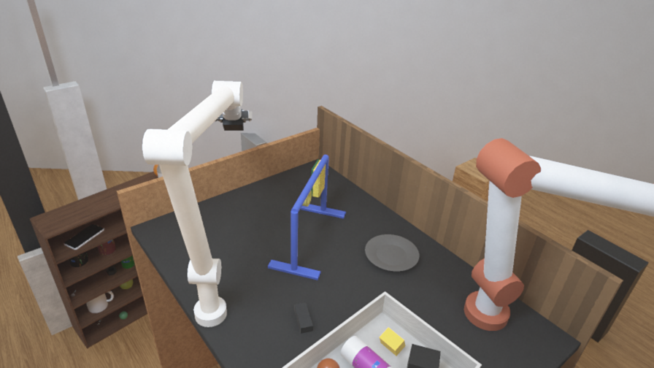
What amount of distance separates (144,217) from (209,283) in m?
0.544

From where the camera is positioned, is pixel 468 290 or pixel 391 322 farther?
pixel 468 290

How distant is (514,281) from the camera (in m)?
1.173

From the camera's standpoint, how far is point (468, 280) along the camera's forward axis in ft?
4.642

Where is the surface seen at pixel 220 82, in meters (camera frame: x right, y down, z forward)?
(-0.275, -0.264, 1.204)

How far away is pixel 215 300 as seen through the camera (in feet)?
3.977

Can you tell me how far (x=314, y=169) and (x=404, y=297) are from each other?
1.587 ft

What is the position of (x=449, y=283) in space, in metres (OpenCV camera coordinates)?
(0.369, 0.301, 1.401)

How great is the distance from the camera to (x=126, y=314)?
7.789ft

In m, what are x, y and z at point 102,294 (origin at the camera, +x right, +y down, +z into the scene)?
(-1.073, 0.529, 2.222)

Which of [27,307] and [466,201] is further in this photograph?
[27,307]

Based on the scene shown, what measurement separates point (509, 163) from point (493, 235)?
222mm

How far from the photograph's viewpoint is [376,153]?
166.4 centimetres

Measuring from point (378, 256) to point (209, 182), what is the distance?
0.662 metres

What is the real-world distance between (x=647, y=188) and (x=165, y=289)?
1572mm

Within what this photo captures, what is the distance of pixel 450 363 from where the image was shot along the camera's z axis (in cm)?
115.6

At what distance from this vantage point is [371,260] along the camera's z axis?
4.755 feet

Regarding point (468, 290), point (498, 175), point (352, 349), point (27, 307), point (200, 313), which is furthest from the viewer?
point (27, 307)

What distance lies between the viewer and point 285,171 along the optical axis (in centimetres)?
187.6

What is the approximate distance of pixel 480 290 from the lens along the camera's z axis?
1256 millimetres

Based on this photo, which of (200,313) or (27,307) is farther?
(27,307)

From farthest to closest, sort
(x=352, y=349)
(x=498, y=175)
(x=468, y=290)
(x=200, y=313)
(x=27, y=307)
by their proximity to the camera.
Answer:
(x=27, y=307) > (x=468, y=290) > (x=200, y=313) > (x=352, y=349) > (x=498, y=175)

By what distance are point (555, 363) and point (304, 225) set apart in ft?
2.756
